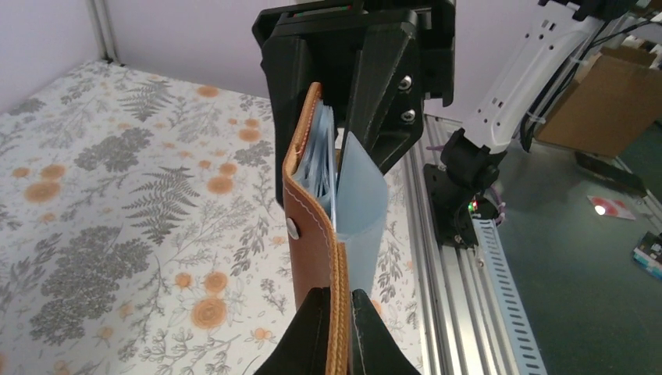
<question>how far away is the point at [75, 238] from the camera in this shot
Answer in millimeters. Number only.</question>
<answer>430</answer>
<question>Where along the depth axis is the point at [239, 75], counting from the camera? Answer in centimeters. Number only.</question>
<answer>80.5</answer>
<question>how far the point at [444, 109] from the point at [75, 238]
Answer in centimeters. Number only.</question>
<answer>78.1</answer>
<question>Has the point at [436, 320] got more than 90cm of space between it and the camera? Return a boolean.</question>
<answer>False</answer>
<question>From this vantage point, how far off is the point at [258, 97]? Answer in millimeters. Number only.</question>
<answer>758</answer>
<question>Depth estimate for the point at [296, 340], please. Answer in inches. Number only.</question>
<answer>2.5</answer>
